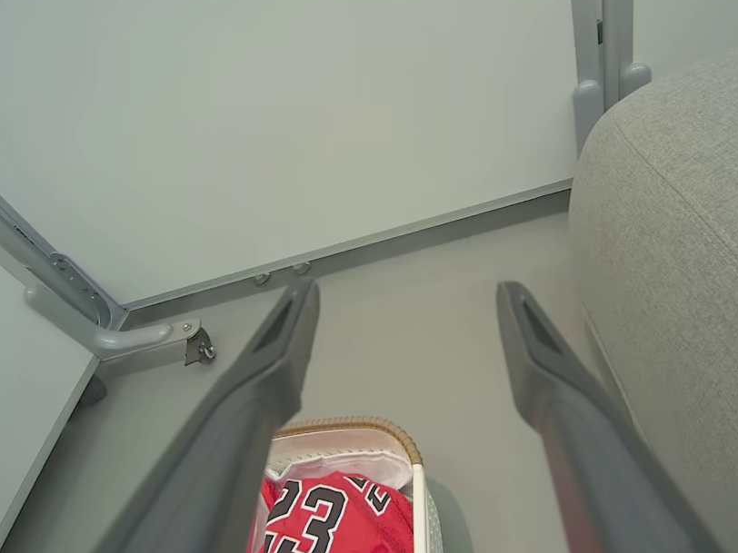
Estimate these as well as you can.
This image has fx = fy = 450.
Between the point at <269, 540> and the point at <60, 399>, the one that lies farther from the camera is the point at <60, 399>.
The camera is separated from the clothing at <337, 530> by 398 mm.
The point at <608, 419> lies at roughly 70 mm from the camera.
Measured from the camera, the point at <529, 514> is 477 mm away.
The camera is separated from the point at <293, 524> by 411 mm.
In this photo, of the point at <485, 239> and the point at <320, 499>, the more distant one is the point at <485, 239>.
